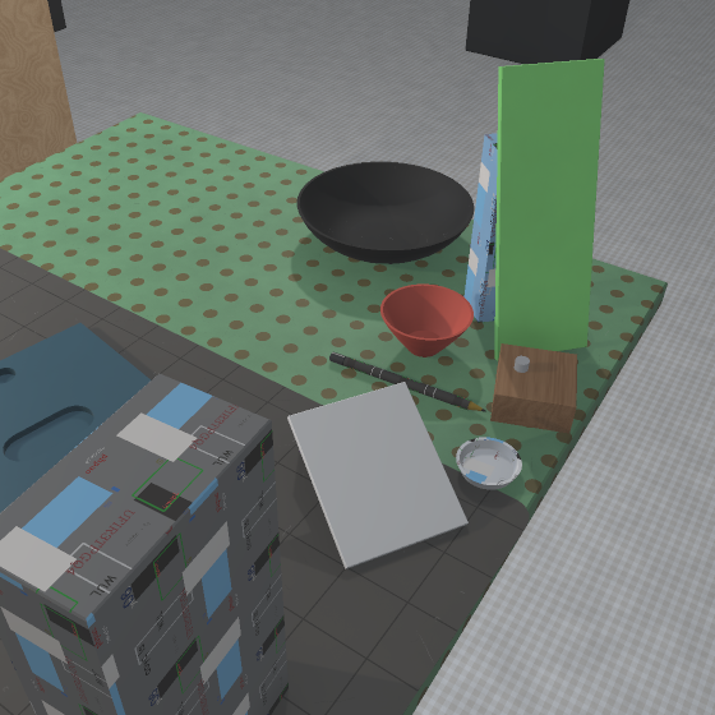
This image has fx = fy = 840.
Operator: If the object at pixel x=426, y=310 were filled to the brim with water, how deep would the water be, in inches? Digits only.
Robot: 1.4
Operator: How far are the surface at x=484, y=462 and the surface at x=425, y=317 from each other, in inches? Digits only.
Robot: 6.8
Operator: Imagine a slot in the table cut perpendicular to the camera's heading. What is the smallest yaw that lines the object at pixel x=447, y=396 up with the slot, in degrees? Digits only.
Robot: 28
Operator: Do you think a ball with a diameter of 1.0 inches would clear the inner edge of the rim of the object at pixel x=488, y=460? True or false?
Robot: true
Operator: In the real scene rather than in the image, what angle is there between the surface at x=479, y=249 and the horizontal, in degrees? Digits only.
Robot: 90
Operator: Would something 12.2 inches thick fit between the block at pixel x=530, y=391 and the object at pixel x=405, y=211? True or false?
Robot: false
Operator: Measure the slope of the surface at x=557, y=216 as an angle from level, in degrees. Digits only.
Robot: 73
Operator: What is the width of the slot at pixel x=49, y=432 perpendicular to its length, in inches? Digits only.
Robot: 1.3
